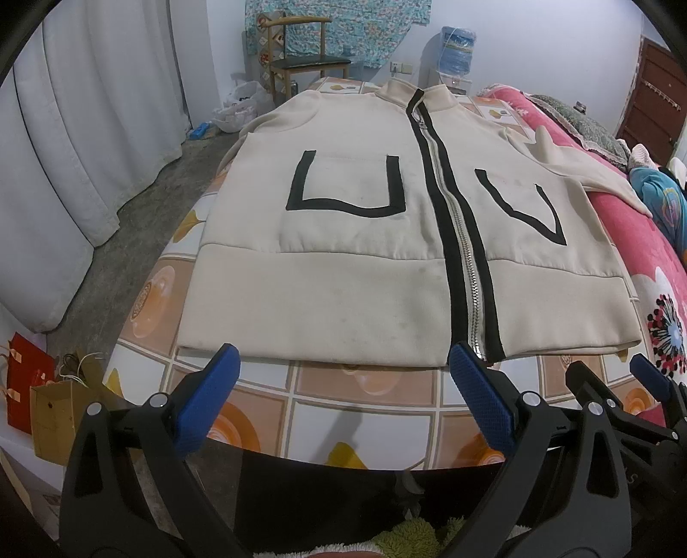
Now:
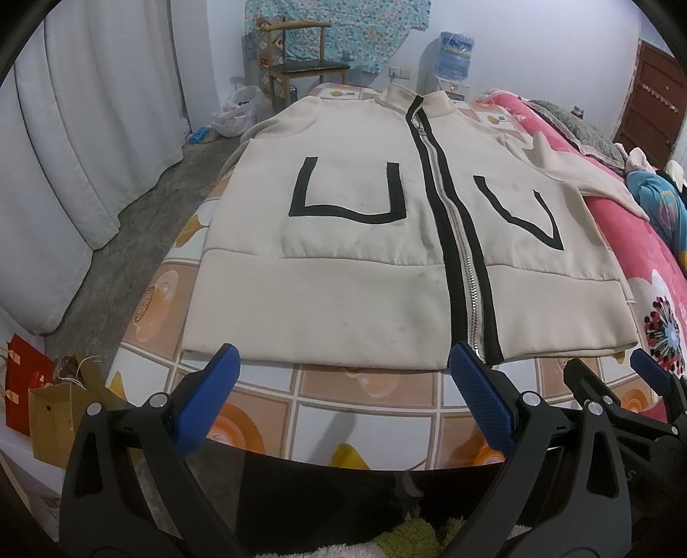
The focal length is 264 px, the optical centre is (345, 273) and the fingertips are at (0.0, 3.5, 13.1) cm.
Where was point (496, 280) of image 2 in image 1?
[498, 276]
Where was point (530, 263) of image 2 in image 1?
[533, 259]
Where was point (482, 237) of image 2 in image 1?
[483, 231]
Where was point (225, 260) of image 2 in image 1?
[222, 255]
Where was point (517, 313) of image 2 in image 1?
[519, 310]
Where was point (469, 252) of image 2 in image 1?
[470, 246]
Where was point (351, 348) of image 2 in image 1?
[350, 344]
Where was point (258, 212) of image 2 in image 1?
[256, 206]
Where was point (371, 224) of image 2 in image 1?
[370, 217]
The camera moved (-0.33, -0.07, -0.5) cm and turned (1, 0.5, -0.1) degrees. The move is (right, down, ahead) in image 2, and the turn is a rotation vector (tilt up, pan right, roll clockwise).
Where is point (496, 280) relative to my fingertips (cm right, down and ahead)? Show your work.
Match in image 1: (498, 276)
Lens distortion: too large to triangulate
Depth by eye ≈ 22.5 cm
Right of the camera ≈ 14.6 cm
Down from the camera ≈ 0.7 cm
Offset = (right, down, depth) − fingertips = (14.6, 0.7, 22.5) − (0.0, 3.5, 13.1) = (14.6, -2.8, 9.4) cm
Between the fingers? no
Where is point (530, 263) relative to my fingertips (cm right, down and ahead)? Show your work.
Match in image 1: (533, 259)
Lens distortion: too large to triangulate
Depth by eye ≈ 23.6 cm
Right of the camera ≈ 20.2 cm
Down from the camera ≈ -1.1 cm
Offset = (right, down, depth) − fingertips = (20.2, -1.1, 23.6) − (0.0, 3.5, 13.1) = (20.2, -4.6, 10.5) cm
Between the fingers? no
